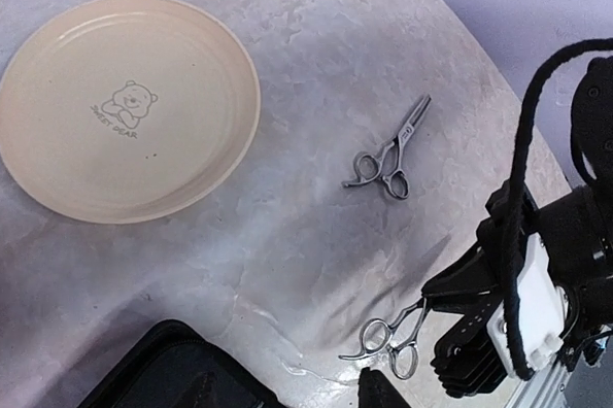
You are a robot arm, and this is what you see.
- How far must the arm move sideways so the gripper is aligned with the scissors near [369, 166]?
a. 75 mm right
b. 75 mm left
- a. 75 mm right
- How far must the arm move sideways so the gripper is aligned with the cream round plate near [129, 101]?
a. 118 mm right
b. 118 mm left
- b. 118 mm left
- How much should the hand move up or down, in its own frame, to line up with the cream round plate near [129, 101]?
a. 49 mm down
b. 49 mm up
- b. 49 mm up
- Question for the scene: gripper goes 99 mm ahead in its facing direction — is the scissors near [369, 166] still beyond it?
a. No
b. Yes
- b. Yes
